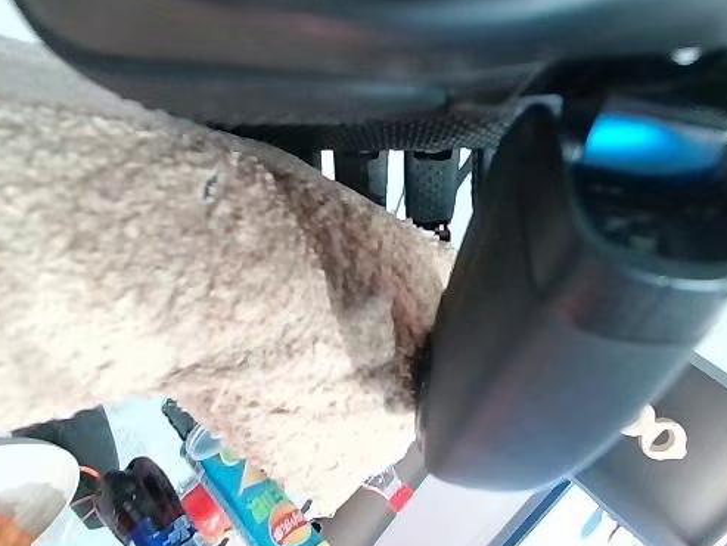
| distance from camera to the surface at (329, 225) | 0.09 m |
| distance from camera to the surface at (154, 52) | 0.06 m |
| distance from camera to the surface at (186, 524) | 0.41 m |
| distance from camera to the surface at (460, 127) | 0.07 m |
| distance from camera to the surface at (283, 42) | 0.05 m |
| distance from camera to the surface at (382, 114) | 0.07 m |
